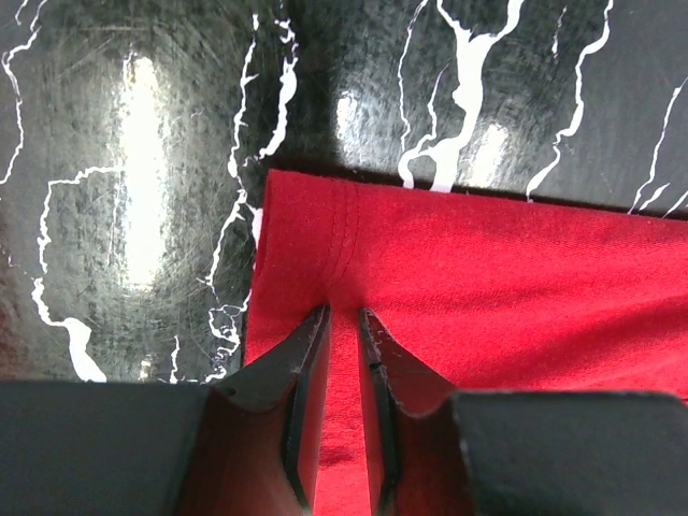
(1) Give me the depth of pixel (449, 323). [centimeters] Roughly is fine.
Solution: 16 centimeters or so.
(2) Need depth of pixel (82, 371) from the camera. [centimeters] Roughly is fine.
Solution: Looks like 15 centimeters.
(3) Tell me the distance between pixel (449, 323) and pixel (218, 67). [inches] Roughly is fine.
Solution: Roughly 4 inches in a straight line.
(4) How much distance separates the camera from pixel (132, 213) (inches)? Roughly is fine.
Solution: The depth is 5 inches.
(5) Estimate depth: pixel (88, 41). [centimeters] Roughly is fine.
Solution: Around 10 centimeters.
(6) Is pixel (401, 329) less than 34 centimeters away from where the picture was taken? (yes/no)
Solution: yes
